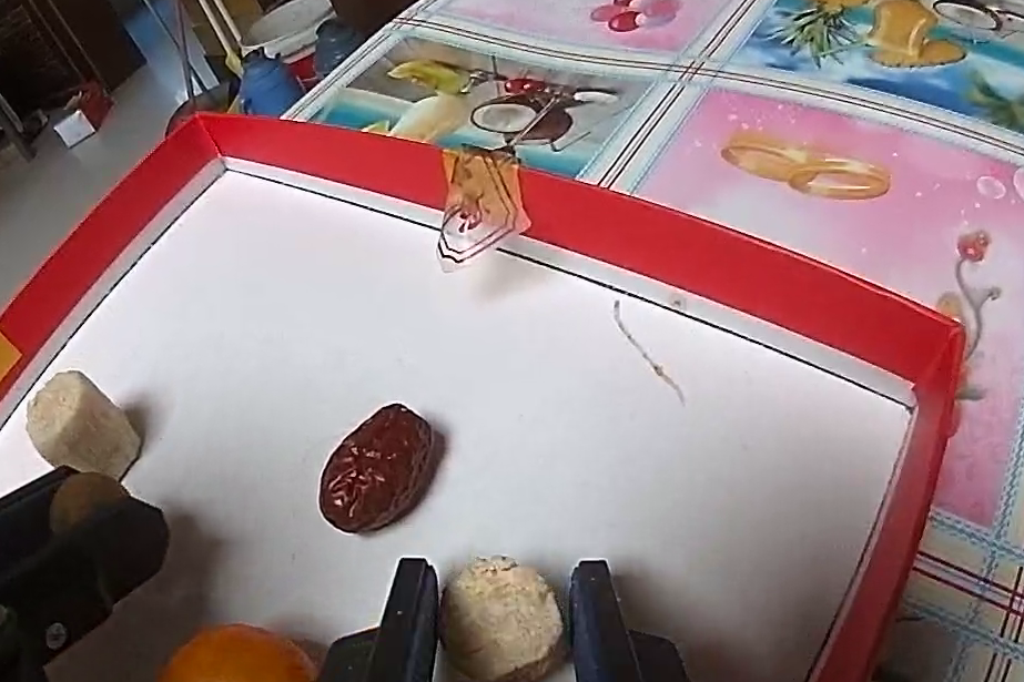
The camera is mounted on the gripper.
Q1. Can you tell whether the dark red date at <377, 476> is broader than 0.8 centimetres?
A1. yes

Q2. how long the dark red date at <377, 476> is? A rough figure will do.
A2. 3 centimetres

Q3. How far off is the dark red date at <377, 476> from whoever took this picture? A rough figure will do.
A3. 14 centimetres

